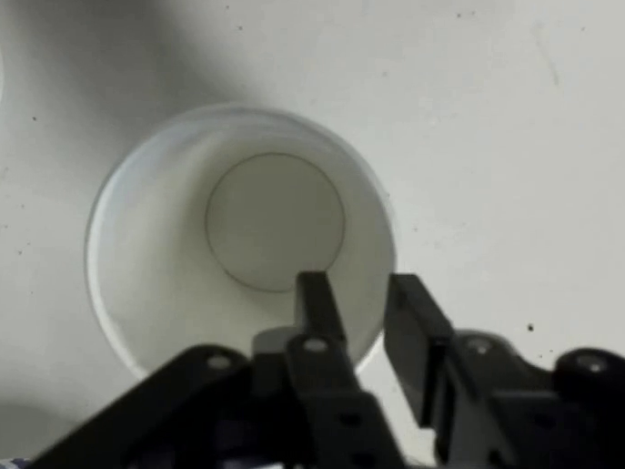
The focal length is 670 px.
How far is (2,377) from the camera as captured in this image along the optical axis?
12.68 inches

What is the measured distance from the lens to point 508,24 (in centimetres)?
29.2

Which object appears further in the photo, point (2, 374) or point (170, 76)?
point (2, 374)

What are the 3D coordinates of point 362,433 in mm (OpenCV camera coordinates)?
(7, 28, 95)

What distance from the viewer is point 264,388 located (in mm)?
121

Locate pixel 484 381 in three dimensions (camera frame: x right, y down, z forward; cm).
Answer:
(2.9, 2.5, 11.9)

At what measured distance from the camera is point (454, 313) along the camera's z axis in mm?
309

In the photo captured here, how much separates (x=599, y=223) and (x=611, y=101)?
0.167 ft

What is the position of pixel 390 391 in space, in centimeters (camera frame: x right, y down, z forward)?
(3.6, 7.3, 31.6)

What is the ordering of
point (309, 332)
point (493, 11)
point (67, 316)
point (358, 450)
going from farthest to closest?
point (67, 316) → point (493, 11) → point (309, 332) → point (358, 450)

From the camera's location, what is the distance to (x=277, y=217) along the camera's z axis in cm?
29.0

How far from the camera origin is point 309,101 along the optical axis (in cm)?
29.9

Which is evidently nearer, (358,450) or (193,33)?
(358,450)

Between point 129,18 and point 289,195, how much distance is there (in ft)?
0.355

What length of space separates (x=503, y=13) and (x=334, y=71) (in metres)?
0.072

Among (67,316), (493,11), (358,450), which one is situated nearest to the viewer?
(358,450)

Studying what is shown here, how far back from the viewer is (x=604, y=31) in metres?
0.292

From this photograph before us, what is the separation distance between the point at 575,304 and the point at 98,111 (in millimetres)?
230

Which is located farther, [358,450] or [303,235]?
[303,235]

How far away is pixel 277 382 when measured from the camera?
0.404 ft

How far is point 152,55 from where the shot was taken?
298 mm

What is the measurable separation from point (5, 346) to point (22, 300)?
0.087ft

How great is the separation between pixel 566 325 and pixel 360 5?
16.5cm
